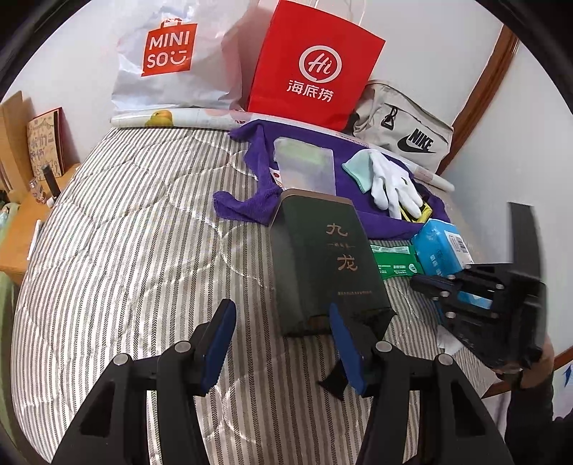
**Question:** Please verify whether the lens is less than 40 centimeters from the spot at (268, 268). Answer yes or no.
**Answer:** Yes.

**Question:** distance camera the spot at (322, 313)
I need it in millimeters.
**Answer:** Approximately 136 millimeters.

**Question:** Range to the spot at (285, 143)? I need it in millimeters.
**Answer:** Approximately 292 millimeters.

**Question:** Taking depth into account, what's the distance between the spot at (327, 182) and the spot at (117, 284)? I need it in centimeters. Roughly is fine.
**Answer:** Approximately 28 centimeters.

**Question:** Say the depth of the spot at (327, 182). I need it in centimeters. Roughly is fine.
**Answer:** Approximately 29 centimeters.

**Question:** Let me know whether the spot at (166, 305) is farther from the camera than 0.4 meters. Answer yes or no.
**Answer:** No.

